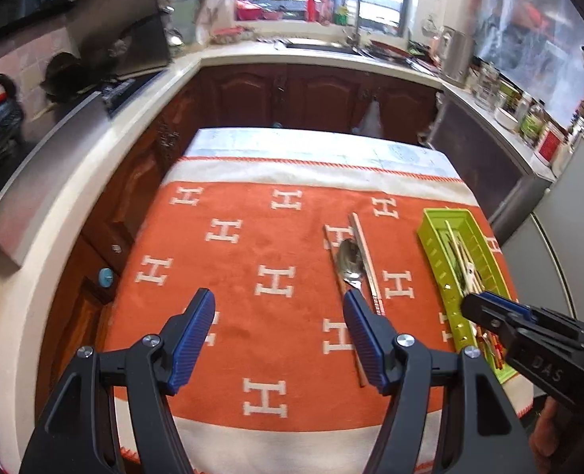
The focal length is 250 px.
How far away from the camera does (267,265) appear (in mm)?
333

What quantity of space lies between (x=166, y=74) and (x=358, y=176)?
0.686 meters

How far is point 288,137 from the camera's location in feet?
1.750

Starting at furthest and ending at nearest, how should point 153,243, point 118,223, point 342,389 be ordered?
point 118,223, point 153,243, point 342,389

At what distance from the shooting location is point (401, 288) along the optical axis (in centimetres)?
32.3

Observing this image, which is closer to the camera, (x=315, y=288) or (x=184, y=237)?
(x=315, y=288)

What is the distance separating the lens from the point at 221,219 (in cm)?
37.4

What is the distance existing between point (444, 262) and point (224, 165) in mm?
420

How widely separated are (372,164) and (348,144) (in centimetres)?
8.2

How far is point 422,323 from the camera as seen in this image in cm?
29.3

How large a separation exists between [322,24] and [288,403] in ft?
5.218

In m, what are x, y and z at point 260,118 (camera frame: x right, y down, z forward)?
(-0.132, -0.507, 0.968)

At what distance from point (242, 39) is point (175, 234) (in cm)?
118.4

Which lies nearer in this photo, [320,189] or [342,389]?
[342,389]

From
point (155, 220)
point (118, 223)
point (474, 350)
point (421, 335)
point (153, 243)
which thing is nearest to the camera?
point (474, 350)

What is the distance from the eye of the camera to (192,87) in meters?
0.726

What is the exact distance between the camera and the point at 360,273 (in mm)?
323

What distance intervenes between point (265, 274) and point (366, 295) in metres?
0.137

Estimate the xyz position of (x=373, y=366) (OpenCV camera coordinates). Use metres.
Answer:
(0.030, 0.048, 0.078)

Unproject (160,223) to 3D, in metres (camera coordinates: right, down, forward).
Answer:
(-0.213, -0.020, 0.359)

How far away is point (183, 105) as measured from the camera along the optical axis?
2.259ft

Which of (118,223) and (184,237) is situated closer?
(184,237)

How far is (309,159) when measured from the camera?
486 mm
